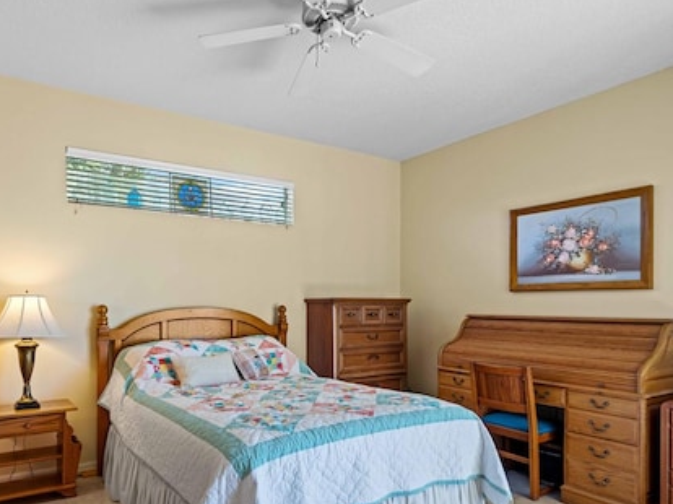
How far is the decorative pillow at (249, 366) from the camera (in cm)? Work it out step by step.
Edges: (235, 365), (268, 365)
Real span ≈ 24.2 cm
Apparent span = 268 - 235 = 33 px
Focal length ≈ 480 px
Distance from the camera = focal length × real span / apparent span = 480 × 24.2 / 33 = 352.0 cm
